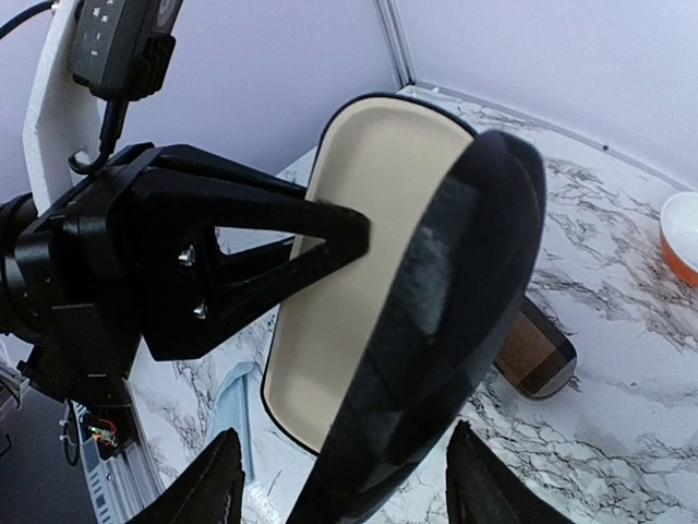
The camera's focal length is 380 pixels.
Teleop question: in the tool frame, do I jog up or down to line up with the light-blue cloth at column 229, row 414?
For pointing at the light-blue cloth at column 229, row 414, the required vertical shift in the tool frame is down.

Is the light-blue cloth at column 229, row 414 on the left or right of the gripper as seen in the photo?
To reach the light-blue cloth, the hand has to go left.

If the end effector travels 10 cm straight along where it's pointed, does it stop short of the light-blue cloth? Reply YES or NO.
YES

